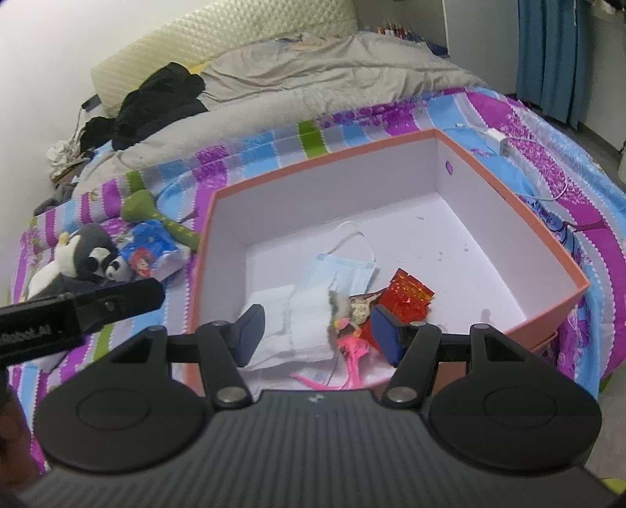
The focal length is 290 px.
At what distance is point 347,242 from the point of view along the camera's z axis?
42.3cm

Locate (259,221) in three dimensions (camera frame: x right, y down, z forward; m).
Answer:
(-0.089, -0.030, 0.438)

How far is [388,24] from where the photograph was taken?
5.184 feet

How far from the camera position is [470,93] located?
589 millimetres

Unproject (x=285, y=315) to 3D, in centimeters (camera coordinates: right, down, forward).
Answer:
(-3.6, 8.1, 31.0)

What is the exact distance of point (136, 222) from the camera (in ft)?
1.981

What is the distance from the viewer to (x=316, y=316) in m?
0.296

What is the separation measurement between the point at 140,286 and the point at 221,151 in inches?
22.62

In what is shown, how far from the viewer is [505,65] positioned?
1.509 meters

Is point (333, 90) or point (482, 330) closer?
point (482, 330)

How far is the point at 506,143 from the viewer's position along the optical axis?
47.0 centimetres

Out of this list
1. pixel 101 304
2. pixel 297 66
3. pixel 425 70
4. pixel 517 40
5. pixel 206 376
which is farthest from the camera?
pixel 517 40

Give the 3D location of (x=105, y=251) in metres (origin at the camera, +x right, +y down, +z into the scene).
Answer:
(-0.423, 0.020, 0.466)

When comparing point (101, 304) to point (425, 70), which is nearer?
point (101, 304)

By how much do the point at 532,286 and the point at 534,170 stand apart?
288 mm

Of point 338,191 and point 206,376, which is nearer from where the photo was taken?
point 206,376

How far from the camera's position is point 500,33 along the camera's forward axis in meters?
1.318

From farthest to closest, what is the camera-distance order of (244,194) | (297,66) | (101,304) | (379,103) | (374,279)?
(297,66) → (379,103) → (244,194) → (374,279) → (101,304)

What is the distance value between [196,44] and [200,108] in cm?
100.6

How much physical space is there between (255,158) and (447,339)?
2.011 feet

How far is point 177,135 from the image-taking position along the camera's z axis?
689mm

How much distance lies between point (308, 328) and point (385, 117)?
518 millimetres

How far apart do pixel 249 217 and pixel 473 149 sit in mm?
454
